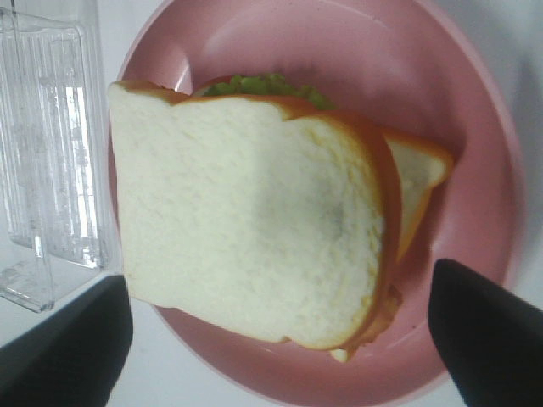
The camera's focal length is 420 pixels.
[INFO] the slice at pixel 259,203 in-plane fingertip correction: Left: 0.004 meters; up: 0.008 meters.
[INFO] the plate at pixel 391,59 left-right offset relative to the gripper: Right: 0.050 meters.
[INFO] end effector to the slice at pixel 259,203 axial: 0.049 meters.
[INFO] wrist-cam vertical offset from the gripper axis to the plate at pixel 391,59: Up: 0.059 meters.
